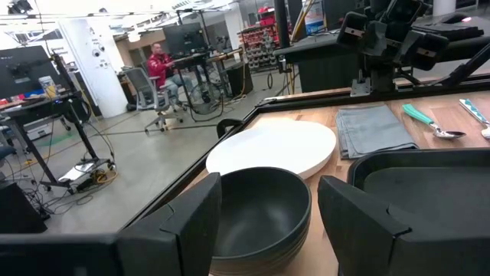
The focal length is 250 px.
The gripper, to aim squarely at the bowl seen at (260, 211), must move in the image down.
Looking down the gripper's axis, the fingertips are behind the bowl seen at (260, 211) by 17.0 centimetres.
